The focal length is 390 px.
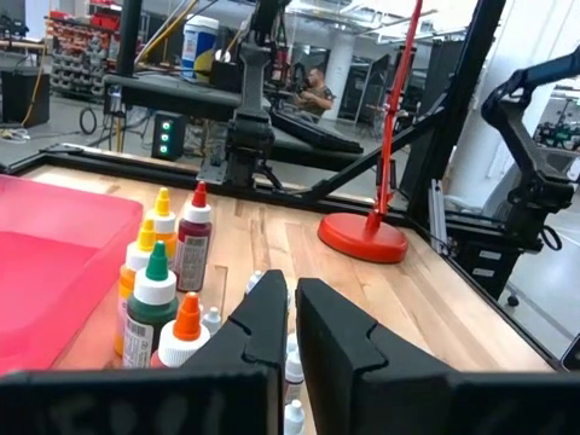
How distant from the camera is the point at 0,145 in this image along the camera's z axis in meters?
2.973

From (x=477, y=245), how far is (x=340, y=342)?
0.821 metres

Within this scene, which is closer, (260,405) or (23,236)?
(260,405)

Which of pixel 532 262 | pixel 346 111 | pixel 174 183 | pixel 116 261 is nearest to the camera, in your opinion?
pixel 116 261

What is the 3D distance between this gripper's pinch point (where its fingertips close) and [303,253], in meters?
0.474

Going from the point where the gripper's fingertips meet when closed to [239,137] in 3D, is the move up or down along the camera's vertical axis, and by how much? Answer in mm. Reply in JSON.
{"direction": "up", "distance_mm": 164}

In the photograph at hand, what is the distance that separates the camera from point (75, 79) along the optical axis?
4.579m

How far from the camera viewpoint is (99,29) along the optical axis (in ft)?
14.824

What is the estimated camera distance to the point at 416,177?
83.2 cm

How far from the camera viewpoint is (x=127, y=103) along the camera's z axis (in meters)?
0.990

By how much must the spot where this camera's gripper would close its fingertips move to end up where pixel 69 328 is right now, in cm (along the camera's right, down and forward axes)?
(-18.5, 7.2, 19.9)

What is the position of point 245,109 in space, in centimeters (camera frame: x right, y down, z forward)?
(-8.0, -19.3, 69.5)

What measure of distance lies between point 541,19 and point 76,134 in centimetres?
413.0

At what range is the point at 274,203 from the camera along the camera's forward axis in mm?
742

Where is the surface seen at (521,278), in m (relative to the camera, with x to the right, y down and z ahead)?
(1.509, 0.401, 2.667)

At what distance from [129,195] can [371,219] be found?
40.9cm

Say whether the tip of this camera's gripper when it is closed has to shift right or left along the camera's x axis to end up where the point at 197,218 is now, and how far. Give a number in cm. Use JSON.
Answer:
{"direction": "left", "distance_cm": 9.3}

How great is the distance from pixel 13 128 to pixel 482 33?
3947 millimetres

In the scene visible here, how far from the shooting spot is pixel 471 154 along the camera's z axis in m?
3.736

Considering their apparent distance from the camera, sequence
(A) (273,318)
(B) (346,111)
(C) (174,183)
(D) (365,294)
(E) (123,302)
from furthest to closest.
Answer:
(B) (346,111) → (C) (174,183) → (D) (365,294) → (E) (123,302) → (A) (273,318)

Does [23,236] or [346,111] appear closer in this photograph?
[23,236]

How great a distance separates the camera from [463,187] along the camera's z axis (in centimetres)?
387.1

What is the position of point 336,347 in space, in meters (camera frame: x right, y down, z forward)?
(0.008, 0.023, 0.070)

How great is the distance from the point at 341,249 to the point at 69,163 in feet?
1.703

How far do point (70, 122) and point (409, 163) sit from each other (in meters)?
4.020

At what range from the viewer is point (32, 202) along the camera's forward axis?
45.3 cm

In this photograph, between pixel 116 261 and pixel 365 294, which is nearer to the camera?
pixel 116 261
